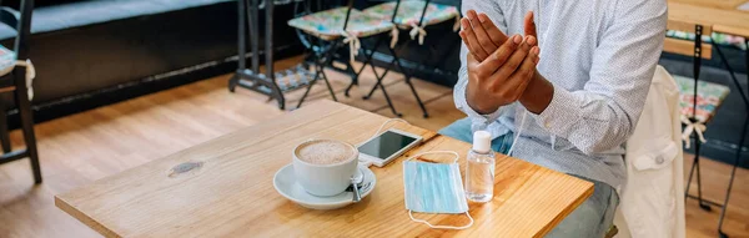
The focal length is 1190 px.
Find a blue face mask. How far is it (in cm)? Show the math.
Location: (435, 188)
Edge pixels: (408, 158), (467, 227)
Size in the image = sqrt((467 - 408)^2 + (227 - 158)^2) = 91 px
Real size: about 14.8 cm
Depth = focal length * real size / size in the image = 1190 * 14.8 / 91 = 193.5 cm
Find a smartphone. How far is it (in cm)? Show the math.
Location: (387, 146)
Edge pixels: (360, 156), (420, 136)
Size in the image = sqrt((420 - 360)^2 + (156 - 136)^2) = 63 px
Real size: about 11.1 cm
Depth = focal length * real size / size in the image = 1190 * 11.1 / 63 = 209.7 cm
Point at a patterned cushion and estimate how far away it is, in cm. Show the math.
Location: (336, 24)
Edge pixels: (288, 23), (392, 24)
Size in the image = sqrt((392 - 288)^2 + (24 - 23)^2) = 104 px
Real size: about 35.6 cm
Depth = focal length * real size / size in the image = 1190 * 35.6 / 104 = 407.3 cm
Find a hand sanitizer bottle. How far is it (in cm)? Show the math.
Location: (481, 168)
Edge pixels: (478, 201), (482, 131)
Size in the image = sqrt((482 - 478)^2 + (201 - 131)^2) = 70 px
Real size: about 11.3 cm
Depth = focal length * real size / size in the image = 1190 * 11.3 / 70 = 192.1 cm
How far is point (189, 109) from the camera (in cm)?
427.1
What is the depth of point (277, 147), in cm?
209.5
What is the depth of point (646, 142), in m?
2.340
